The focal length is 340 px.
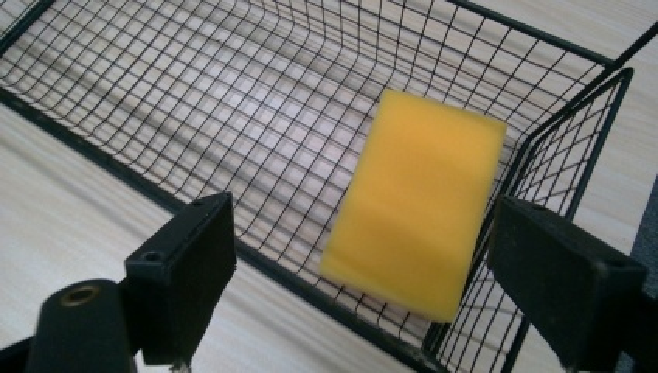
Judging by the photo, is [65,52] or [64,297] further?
[65,52]

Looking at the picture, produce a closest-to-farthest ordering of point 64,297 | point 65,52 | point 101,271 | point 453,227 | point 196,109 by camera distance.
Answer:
point 64,297 → point 453,227 → point 101,271 → point 196,109 → point 65,52

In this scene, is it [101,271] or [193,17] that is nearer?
[101,271]

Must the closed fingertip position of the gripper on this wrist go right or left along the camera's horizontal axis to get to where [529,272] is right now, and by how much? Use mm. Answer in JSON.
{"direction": "right", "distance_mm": 38}

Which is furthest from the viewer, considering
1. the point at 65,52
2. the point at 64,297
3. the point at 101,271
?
the point at 65,52

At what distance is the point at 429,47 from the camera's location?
0.229 m

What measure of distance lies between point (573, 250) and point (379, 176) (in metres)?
0.107

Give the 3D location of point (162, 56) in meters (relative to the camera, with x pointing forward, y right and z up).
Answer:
(0.243, -0.120, 0.094)

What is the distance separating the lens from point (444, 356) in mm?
177

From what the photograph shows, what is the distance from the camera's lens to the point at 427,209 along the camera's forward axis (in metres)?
0.162

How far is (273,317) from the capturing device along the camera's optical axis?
189 millimetres

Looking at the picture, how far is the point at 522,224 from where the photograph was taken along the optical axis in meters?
0.082

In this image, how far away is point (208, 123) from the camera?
224 mm

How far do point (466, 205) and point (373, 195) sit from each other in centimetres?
4.5

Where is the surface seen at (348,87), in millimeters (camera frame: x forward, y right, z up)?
(225, 13, 66)

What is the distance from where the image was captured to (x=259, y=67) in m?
0.234

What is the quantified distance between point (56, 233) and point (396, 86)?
0.237m

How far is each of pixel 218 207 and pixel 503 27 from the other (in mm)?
241

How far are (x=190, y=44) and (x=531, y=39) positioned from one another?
239 mm

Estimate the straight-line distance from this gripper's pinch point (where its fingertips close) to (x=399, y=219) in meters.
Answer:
0.056

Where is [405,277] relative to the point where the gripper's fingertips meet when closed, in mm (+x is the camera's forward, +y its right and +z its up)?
(41, 26, -35)

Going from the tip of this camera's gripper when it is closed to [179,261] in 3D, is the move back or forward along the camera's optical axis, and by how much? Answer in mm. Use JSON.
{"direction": "back", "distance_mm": 48}

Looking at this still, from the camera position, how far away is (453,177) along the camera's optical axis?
16.6 centimetres

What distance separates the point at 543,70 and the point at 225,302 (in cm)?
24.8

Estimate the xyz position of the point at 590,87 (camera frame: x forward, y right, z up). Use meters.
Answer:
(0.153, 0.120, 0.045)

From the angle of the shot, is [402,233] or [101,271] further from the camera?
[101,271]

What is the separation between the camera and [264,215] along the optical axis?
0.205 m
